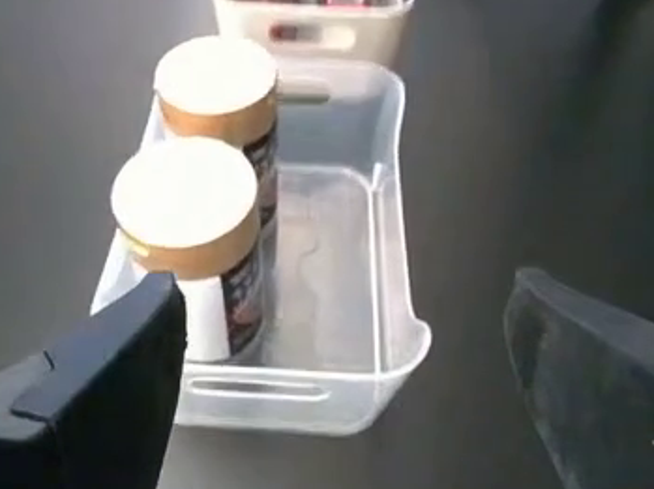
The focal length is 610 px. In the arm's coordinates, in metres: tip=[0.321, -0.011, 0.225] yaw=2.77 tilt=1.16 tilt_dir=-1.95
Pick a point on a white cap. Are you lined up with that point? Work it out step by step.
White cap: at (218, 70)
Going straight down, the gripper lands: below the picture
Error right in the picture ≈ -0.044 m
Error up in the picture ≈ 0.195 m
Picture right, in the arm's axes = (cos(yaw), sin(yaw)) = (cos(2.77), sin(2.77)) = (-0.932, 0.363)
Picture up, in the arm's axes = (-sin(yaw), cos(yaw)) = (-0.363, -0.932)
Move = error right × picture right + error up × picture up = -0.044 × (-0.932, 0.363) + 0.195 × (-0.363, -0.932) = (-0.030, -0.198) m
New position = tip + move = (0.321, -0.011) + (-0.030, -0.198) = (0.291, -0.209) m
Length of the move = √((-0.030)² + (-0.198)²) = 0.200 m
Lined up (within 0.02 m)? 0.200 ≥ 0.02, so no
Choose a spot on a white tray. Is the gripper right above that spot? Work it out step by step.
White tray: at (340, 351)
Going straight down, the gripper lands: below the picture
Error right in the picture ≈ 0.021 m
Error up in the picture ≈ 0.115 m
Picture right, in the arm's axes = (cos(yaw), sin(yaw)) = (cos(2.77), sin(2.77)) = (-0.932, 0.363)
Picture up, in the arm's axes = (-sin(yaw), cos(yaw)) = (-0.363, -0.932)
Move = error right × picture right + error up × picture up = 0.021 × (-0.932, 0.363) + 0.115 × (-0.363, -0.932) = (-0.061, -0.100) m
New position = tip + move = (0.321, -0.011) + (-0.061, -0.100) = (0.260, -0.111) m
Length of the move = √((-0.061)² + (-0.100)²) = 0.117 m
Lined up (within 0.02 m)? 0.117 ≥ 0.02, so no
